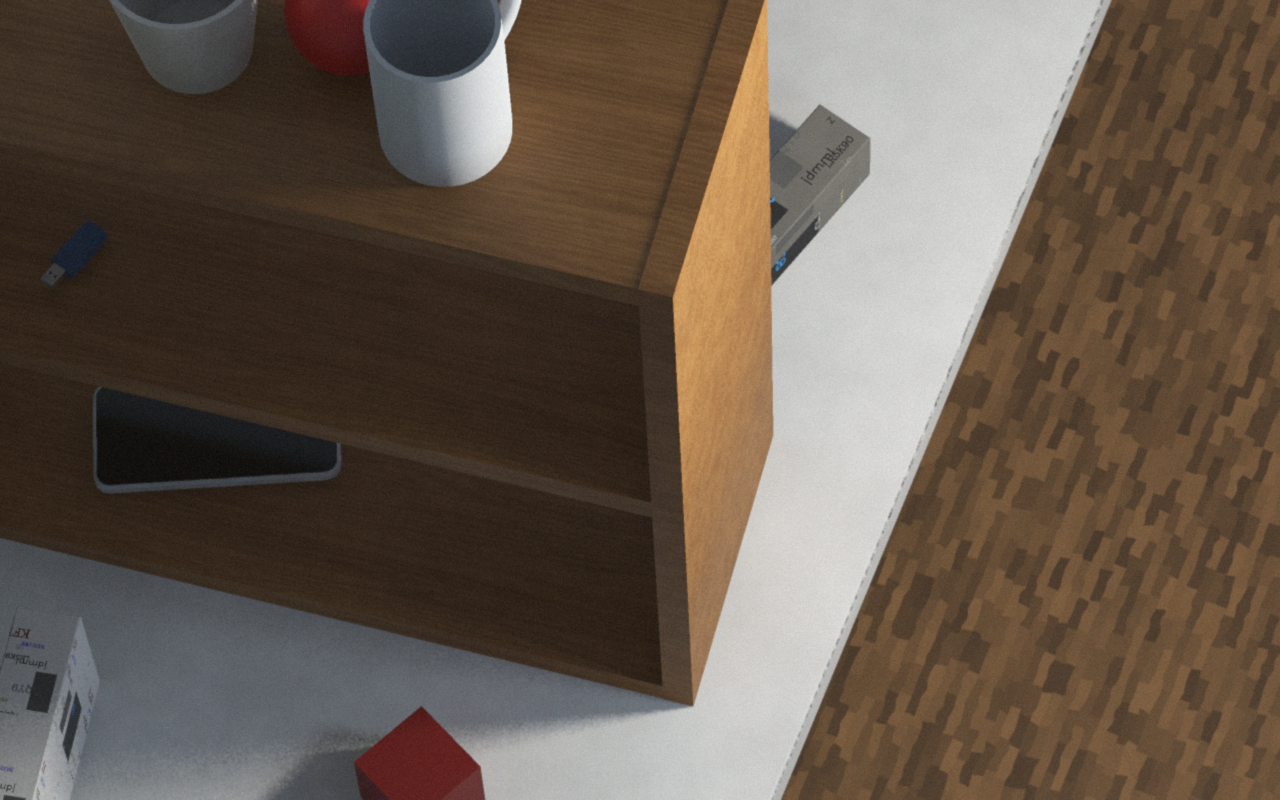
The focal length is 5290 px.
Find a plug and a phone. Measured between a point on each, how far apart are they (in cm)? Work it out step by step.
Plug: pixel (74, 254), depth: about 284.1 cm
Phone: pixel (196, 448), depth: about 305.5 cm
Difference across the image: about 11.6 cm
Depth difference = 305.5 - 284.1 = 21.4 cm
Distance = sqrt(difference across the image^2 + depth difference^2) = sqrt(11.6^2 + 21.4^2) = 24.3 cm
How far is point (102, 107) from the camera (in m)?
2.617
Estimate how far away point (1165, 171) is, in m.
4.067
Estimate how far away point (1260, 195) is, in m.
4.055
